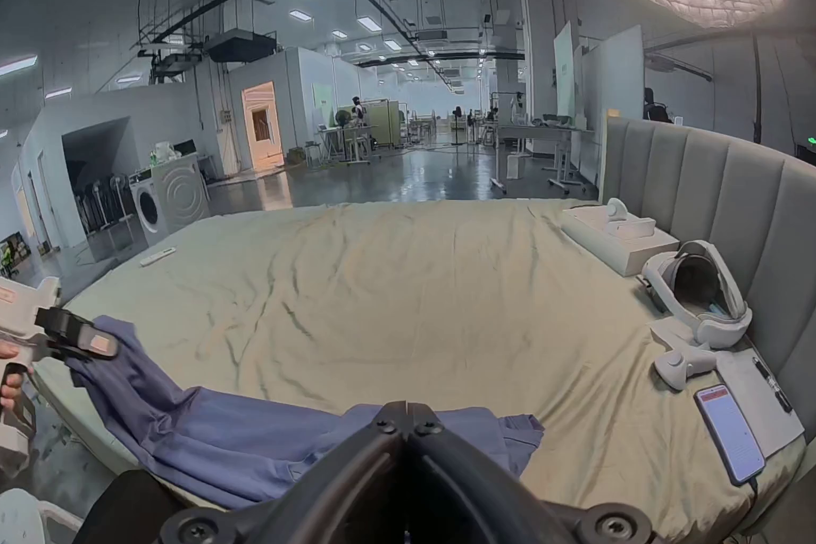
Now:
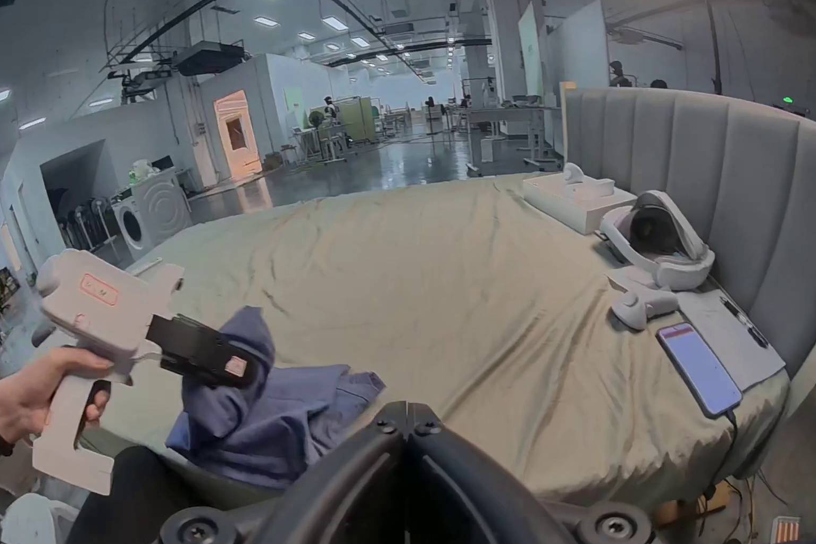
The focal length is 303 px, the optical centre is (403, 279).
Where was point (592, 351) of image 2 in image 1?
[635, 412]
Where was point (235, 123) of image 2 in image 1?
[261, 114]
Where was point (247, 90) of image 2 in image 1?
[276, 82]
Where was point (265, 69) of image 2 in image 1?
[295, 63]
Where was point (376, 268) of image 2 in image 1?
[409, 294]
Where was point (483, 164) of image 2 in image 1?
[507, 181]
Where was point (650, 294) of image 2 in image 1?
[692, 352]
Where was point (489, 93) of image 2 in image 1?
[517, 108]
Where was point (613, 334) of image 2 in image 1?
[655, 394]
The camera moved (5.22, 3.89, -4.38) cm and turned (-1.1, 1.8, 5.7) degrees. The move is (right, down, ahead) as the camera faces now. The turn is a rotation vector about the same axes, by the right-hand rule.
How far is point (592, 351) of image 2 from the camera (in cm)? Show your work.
Same point in image 1: (635, 412)
Lens distortion: too large to triangulate
Depth ≈ 34.6 cm
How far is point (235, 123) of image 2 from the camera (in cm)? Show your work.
Same point in image 1: (261, 114)
Lens distortion: too large to triangulate
Depth ≈ 621.5 cm
